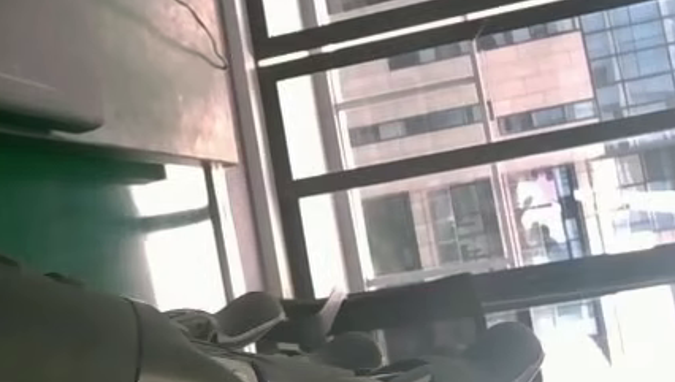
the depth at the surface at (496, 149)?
10.0 ft.
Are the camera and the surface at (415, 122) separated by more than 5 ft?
Yes.
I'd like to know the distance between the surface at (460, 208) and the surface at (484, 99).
1.7 ft.
